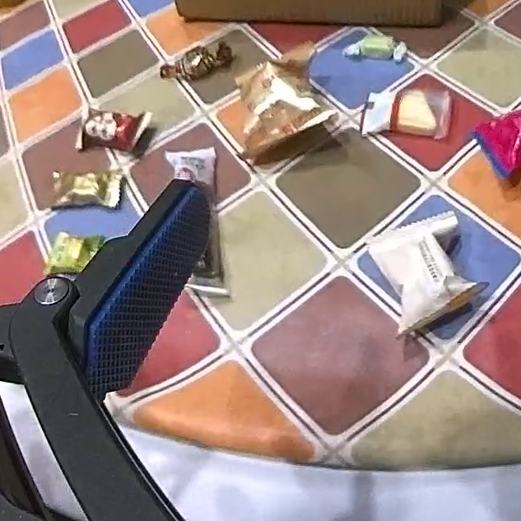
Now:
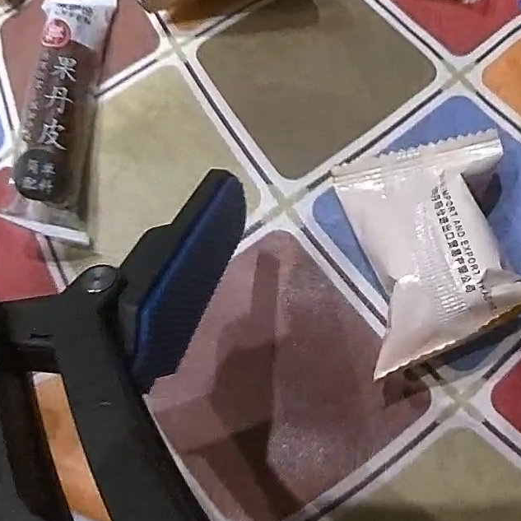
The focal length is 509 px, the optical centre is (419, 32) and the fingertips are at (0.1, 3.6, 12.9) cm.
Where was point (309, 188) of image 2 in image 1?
[354, 252]
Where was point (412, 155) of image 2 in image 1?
[408, 229]
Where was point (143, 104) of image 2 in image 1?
[248, 215]
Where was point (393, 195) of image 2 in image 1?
[399, 249]
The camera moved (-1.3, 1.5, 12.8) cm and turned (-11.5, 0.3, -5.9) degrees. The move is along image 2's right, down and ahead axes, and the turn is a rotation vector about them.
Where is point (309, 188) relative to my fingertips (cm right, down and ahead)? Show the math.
In image 1: (354, 252)
Lens distortion: too large to triangulate
Estimated depth ≈ 14.4 cm
Right of the camera ≈ -3.3 cm
Down from the camera ≈ 4.6 cm
Offset = (right, down, depth) − fingertips = (-3.3, 4.6, 14.4) − (0.1, 3.6, 12.9) = (-3.4, 1.0, 1.5) cm
Is that point where the fingertips would close? maybe
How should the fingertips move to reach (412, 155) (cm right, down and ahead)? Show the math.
In image 1: (408, 229)
Lens distortion: too large to triangulate
Estimated depth ≈ 13.7 cm
Right of the camera = (x − centre x) × depth / focal length = (412 − 419) × 13.7 / 509 = -0.2 cm
Down from the camera = (y − centre y) × depth / focal length = (155 − 32) × 13.7 / 509 = 3.3 cm
Offset = (right, down, depth) − fingertips = (-0.2, 3.3, 13.7) − (0.1, 3.6, 12.9) = (-0.3, -0.3, 0.8) cm
Is that point where the fingertips would close? maybe
